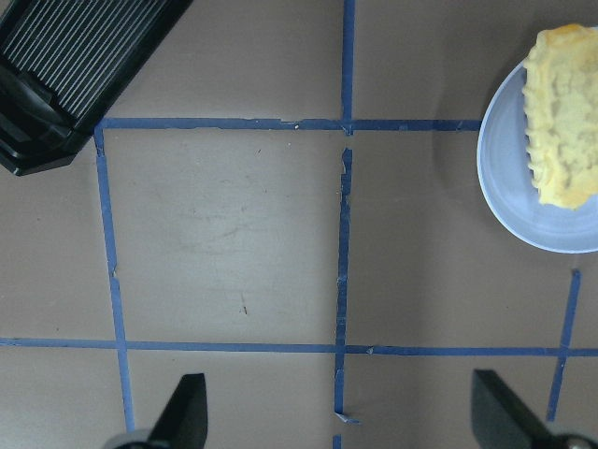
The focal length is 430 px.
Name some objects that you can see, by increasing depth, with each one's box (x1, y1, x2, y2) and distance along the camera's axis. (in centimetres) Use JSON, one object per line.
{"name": "rectangular golden pastry", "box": [523, 24, 598, 210], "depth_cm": 34.1}
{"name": "white plate", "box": [477, 64, 598, 253], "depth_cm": 41.0}

